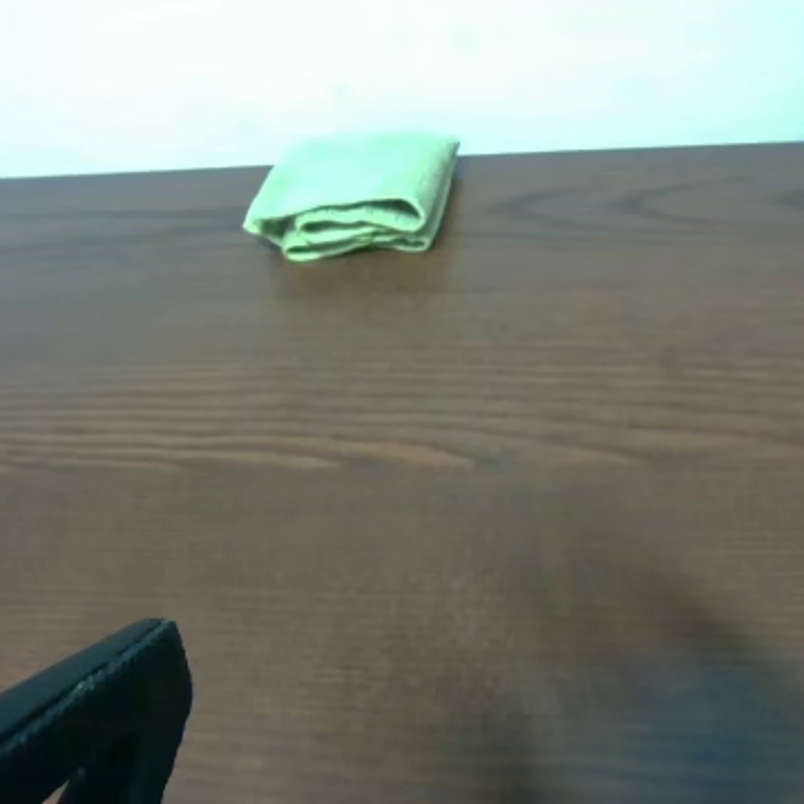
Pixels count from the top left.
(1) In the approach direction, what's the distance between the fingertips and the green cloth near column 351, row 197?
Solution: Roughly 15.4 in ahead of the tips.
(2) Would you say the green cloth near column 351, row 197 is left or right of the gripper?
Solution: Left, I think.
